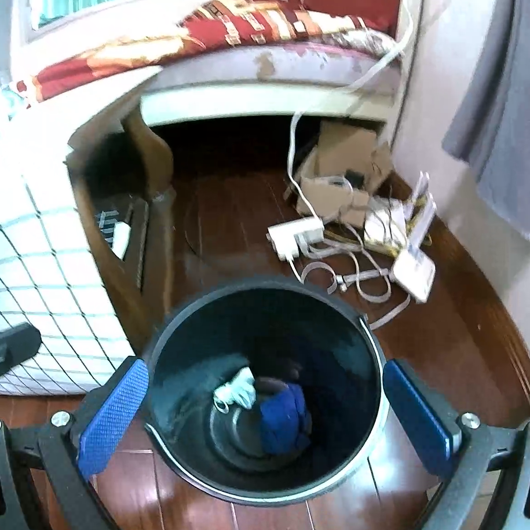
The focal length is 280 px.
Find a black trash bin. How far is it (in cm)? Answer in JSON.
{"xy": [266, 393], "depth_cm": 45.8}
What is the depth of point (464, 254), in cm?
62.1
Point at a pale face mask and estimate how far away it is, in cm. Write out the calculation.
Location: (236, 390)
Endpoints: (214, 392), (254, 387)
Span in the image = sqrt((254 - 214)^2 + (392 - 387)^2) = 40 px
Actual span: about 6.7 cm
Distance from the camera = focal length * actual span / span in the image = 280 * 6.7 / 40 = 46.9 cm
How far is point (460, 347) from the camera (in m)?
0.52
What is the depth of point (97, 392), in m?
0.08
